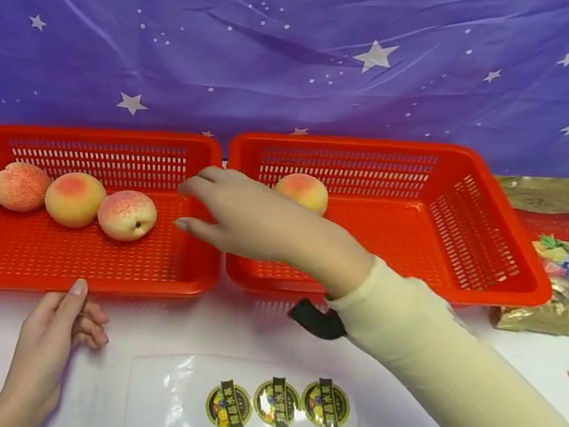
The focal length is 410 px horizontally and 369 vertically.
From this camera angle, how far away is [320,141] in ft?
1.93

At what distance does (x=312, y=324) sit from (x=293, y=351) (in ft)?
0.45

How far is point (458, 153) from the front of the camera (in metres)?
0.61

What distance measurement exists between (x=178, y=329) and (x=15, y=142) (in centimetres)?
36.5

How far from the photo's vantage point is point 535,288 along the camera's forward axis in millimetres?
491

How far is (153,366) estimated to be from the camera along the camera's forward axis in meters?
0.44

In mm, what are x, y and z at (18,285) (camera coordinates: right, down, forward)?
(-330, 100, 455)

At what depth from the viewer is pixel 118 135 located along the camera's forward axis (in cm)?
53.9

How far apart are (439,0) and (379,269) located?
1.134 ft

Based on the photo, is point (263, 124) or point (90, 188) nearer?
point (90, 188)

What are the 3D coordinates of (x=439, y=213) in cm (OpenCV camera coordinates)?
(21.8, 0.0, 64.7)

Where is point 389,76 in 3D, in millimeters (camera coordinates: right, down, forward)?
(127, -190, 548)

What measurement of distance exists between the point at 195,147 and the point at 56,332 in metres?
0.32

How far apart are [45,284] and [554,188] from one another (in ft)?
2.51

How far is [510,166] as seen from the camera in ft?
2.40

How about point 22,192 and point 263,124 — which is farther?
point 263,124

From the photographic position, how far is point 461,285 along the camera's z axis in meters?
0.58

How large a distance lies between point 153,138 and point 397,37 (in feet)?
1.08

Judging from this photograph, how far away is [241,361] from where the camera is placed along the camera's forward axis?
461 mm

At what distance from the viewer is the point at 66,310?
347mm
